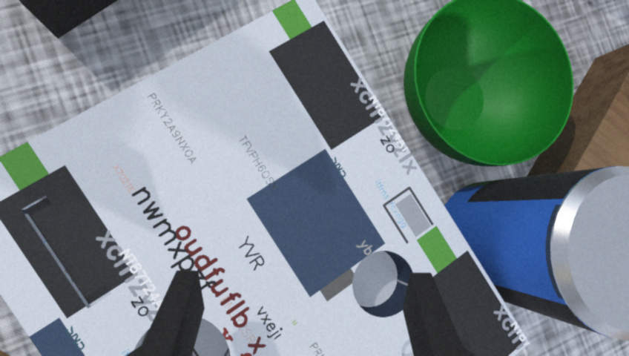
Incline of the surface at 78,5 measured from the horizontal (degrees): 90
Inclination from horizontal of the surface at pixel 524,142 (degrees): 68
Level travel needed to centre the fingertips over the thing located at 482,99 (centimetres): 16.1
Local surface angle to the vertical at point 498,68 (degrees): 48
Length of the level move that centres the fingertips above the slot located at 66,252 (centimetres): 9.5
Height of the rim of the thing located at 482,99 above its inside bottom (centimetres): 4.7
